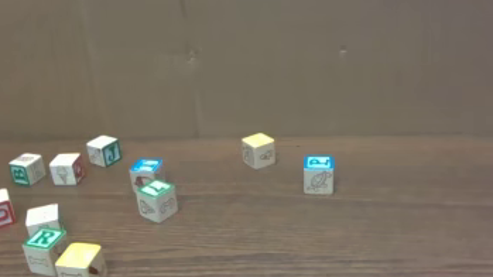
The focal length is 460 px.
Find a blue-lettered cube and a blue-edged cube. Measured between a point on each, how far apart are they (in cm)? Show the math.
Blue-lettered cube: at (318, 164), depth ≈ 47.6 cm
Blue-edged cube: at (149, 166), depth ≈ 51.8 cm
Offset in the image plane ≈ 17.9 cm
Depth offset = 51.8 − 47.6 = 4.2 cm
Straight-line distance = √(offset in the image plane² + depth offset²) = √(17.9² + 4.2²) = 18.4 cm
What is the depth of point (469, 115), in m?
0.552
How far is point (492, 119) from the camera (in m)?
0.548
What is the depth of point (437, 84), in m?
0.545
